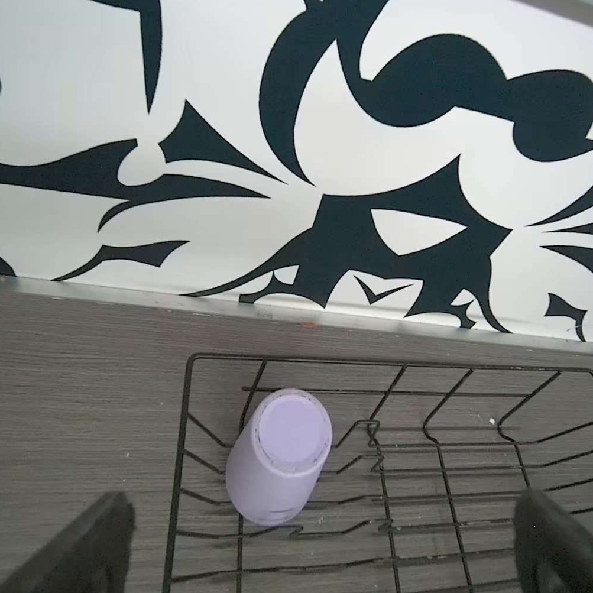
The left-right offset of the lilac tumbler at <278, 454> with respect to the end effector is 2.5 cm to the left.
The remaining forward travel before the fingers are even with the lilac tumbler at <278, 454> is 13.1 cm.
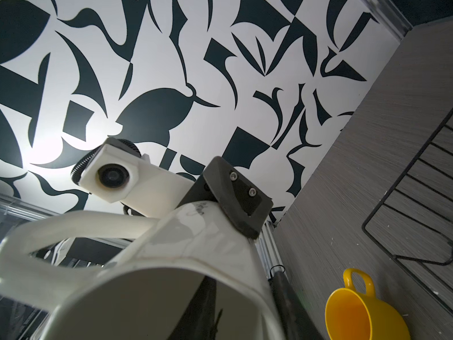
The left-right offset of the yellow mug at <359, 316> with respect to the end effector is 18.4 cm to the right.
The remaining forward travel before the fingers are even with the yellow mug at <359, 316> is 12.2 cm.
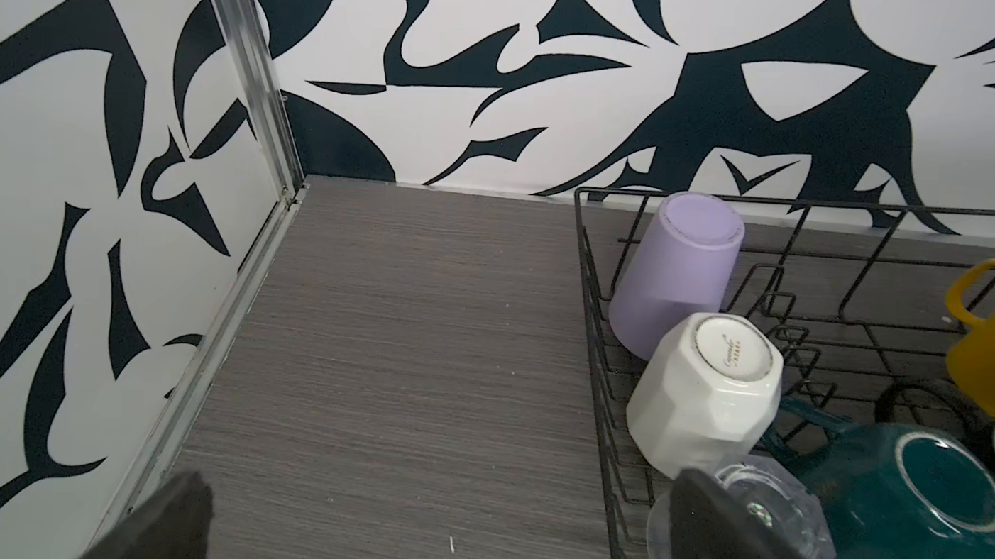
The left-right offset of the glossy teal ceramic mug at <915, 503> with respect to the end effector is 24.5 cm to the right.
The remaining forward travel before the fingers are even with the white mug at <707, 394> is 15.1 cm.
